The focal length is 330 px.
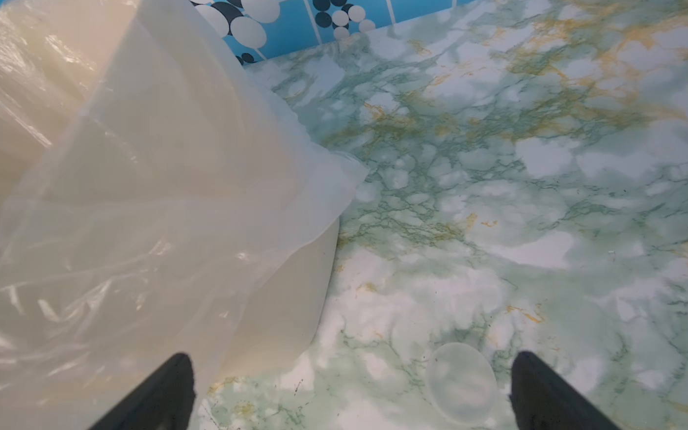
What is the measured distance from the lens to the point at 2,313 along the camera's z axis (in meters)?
0.103

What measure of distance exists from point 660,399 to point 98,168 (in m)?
0.356

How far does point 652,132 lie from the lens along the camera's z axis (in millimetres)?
289

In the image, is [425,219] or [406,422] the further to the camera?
[425,219]

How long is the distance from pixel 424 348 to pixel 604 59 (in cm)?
32.2

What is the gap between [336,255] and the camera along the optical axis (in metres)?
0.353

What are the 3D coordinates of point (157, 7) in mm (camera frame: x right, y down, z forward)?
(-83, -86, 138)

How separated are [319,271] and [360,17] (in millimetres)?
361

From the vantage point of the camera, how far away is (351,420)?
300 mm

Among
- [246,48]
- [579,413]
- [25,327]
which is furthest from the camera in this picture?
[246,48]

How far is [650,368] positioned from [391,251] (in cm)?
20.5

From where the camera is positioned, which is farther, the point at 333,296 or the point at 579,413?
the point at 333,296

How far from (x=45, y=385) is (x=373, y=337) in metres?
0.243

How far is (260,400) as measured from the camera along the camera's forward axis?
1.092 ft

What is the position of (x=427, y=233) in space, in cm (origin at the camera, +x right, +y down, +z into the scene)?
(8.3, 1.6, 32.8)

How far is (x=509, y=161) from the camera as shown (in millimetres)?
324

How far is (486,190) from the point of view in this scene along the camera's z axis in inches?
12.66

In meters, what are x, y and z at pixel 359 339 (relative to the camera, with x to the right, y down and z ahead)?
(0.015, 0.107, 0.319)

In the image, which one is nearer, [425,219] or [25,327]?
[25,327]

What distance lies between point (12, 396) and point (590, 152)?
0.398 metres

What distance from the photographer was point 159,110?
5.39 inches

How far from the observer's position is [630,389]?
0.802ft

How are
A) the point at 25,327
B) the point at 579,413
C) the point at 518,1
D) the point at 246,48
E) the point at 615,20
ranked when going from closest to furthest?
the point at 579,413, the point at 25,327, the point at 615,20, the point at 518,1, the point at 246,48
